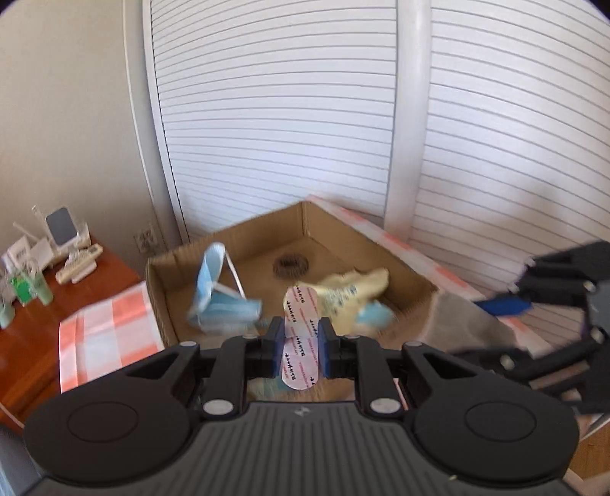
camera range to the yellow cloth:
31 centimetres
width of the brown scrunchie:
5 centimetres
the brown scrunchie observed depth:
38 centimetres
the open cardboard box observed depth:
45 centimetres
